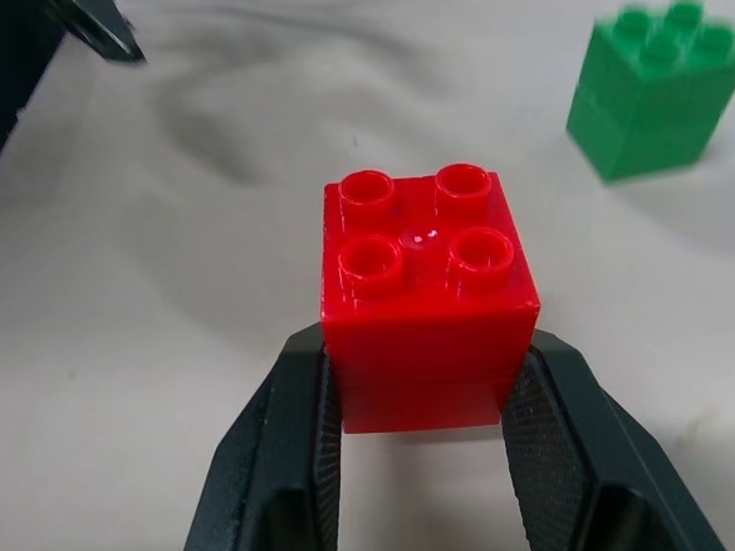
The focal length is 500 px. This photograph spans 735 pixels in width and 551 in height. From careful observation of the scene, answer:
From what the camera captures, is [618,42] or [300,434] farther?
[618,42]

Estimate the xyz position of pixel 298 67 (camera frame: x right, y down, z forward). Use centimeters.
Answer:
(-2.9, -8.6, 20.7)

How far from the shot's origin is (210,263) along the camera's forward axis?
0.143 meters

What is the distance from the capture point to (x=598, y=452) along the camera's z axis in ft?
0.194

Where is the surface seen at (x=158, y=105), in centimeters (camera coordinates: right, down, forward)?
(-8.3, -6.8, 19.7)

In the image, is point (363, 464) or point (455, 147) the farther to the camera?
point (455, 147)

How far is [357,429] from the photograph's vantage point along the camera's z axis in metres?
0.092

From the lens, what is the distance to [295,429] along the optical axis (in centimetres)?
6.3

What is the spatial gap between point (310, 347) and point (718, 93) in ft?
0.428

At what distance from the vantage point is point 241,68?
0.209 m

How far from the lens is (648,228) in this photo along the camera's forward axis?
141 mm

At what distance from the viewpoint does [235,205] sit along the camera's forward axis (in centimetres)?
15.8

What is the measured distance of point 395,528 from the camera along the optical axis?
0.092 meters

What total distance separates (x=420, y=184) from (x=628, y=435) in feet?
0.166

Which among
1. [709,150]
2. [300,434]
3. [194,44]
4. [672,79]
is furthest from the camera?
[194,44]

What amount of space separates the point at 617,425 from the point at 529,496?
0.069 feet

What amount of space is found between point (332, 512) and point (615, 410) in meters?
0.041

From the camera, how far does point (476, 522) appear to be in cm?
8.9

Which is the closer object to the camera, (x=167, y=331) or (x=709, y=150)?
(x=167, y=331)

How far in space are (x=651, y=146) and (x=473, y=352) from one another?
0.348ft

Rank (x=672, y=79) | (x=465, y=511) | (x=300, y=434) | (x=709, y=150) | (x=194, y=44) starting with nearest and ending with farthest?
1. (x=300, y=434)
2. (x=465, y=511)
3. (x=672, y=79)
4. (x=709, y=150)
5. (x=194, y=44)

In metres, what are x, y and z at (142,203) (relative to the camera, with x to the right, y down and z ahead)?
(-0.073, -0.024, 0.162)

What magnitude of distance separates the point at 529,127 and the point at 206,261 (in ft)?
0.384
